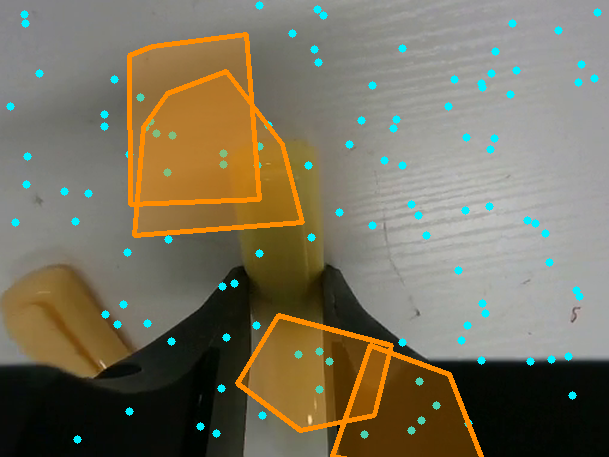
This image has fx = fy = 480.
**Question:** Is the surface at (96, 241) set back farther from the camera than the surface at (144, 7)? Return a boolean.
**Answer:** True

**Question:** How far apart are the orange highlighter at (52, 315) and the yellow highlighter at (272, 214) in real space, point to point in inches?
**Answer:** Close to 3.0 inches.

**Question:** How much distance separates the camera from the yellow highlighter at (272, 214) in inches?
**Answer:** 5.0 inches or so.

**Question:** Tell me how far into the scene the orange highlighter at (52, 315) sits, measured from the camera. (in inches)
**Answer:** 5.7 inches, roughly.

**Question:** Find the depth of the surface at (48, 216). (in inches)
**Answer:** Looks like 5.5 inches.

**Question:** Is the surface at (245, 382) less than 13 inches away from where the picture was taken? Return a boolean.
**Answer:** True

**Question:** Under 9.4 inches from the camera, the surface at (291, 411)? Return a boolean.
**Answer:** True

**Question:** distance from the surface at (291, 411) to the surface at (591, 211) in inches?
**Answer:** 4.5 inches

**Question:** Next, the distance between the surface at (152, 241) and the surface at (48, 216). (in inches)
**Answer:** Just about 1.2 inches.

